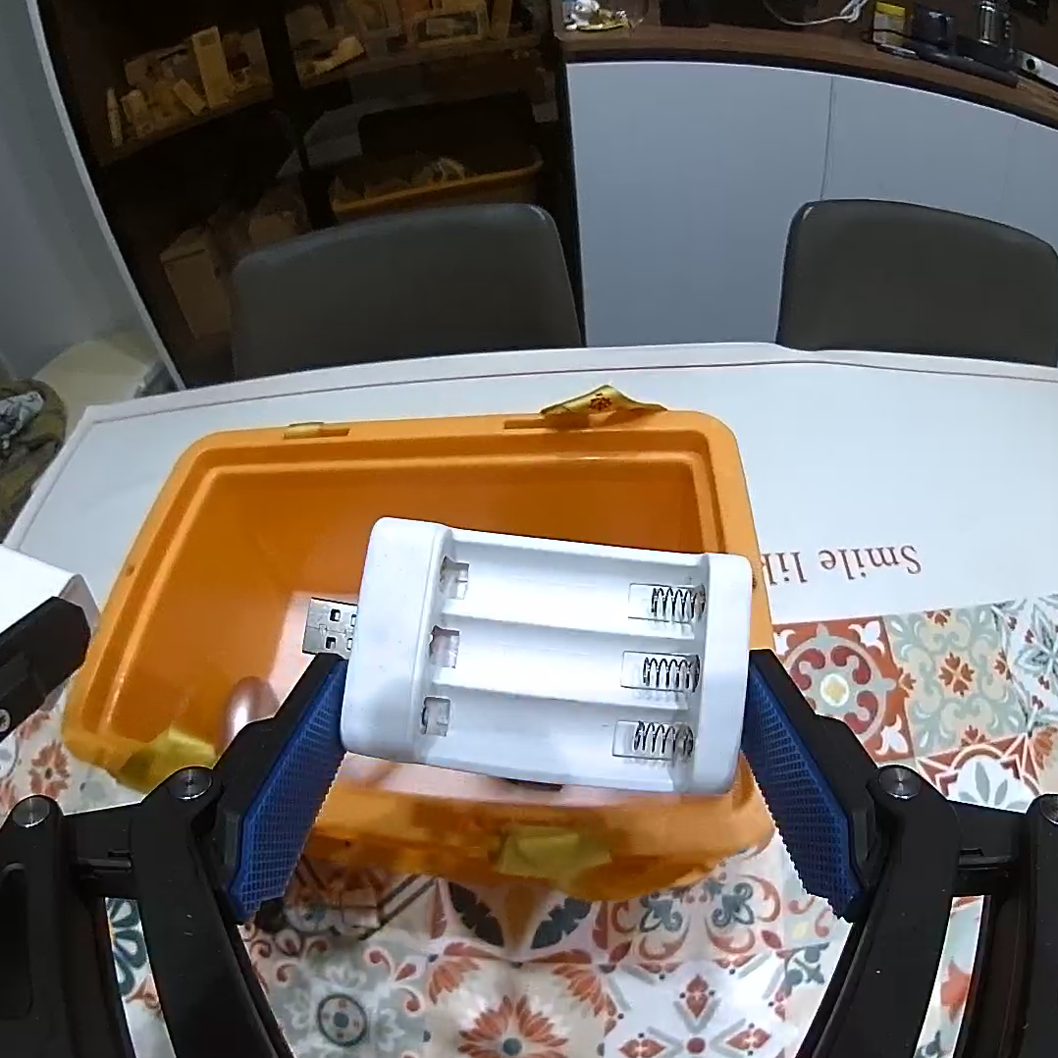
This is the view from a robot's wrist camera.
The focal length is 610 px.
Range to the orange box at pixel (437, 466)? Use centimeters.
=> 29.6 centimeters.
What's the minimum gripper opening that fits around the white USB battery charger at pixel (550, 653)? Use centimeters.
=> 4.7 centimeters.
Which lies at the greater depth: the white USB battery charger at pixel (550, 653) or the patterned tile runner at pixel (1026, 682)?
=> The patterned tile runner.
